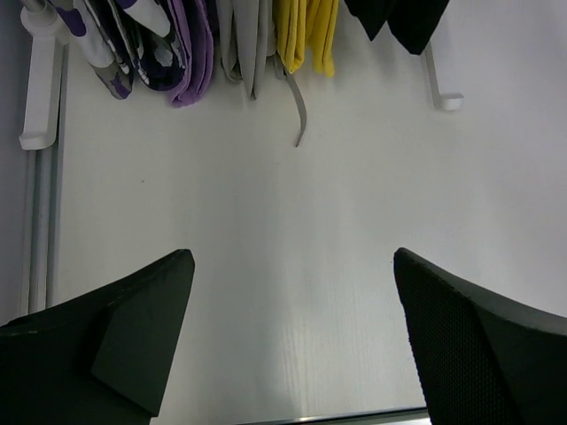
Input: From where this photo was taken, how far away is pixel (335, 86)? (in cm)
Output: approximately 46.6 cm
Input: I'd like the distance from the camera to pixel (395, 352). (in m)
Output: approximately 0.406 m
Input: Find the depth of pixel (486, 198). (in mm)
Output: approximately 446 mm
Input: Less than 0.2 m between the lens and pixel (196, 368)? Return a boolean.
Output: false
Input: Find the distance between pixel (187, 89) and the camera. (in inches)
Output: approximately 16.7 in
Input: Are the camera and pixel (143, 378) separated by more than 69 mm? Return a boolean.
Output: true
